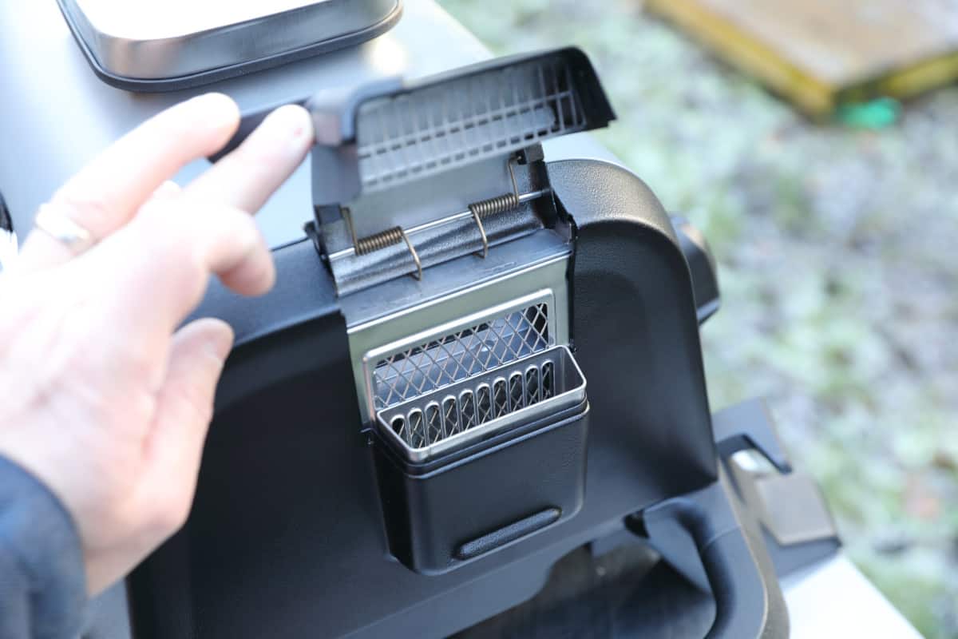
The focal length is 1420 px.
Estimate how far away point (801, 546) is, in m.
0.648
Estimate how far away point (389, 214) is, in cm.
48.0
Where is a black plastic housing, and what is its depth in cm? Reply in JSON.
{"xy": [483, 491], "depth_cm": 51.5}
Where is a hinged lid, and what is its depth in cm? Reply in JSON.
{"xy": [440, 160], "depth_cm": 45.2}
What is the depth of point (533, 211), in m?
0.510
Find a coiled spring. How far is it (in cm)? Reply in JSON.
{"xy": [385, 243], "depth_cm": 48.1}
